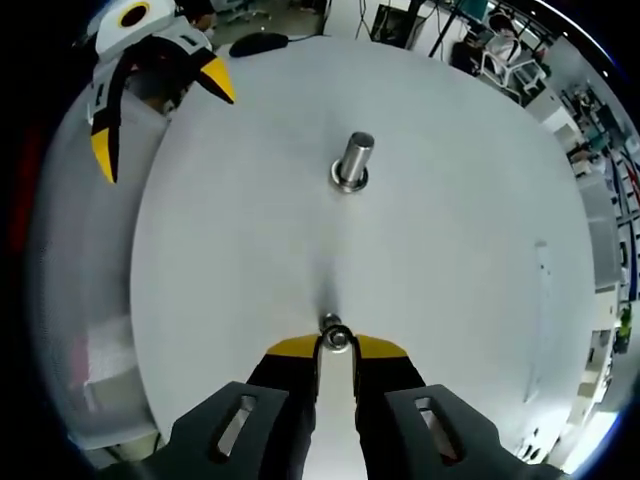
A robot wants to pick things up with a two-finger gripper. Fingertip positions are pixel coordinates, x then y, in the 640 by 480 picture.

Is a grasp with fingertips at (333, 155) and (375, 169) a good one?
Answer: Yes

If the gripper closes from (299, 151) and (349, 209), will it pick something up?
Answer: No

